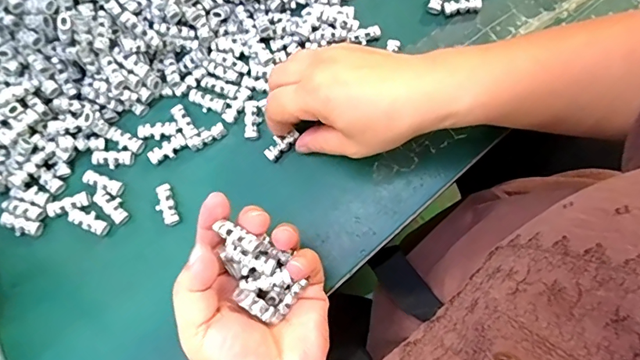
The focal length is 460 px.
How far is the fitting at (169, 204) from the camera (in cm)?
33.9
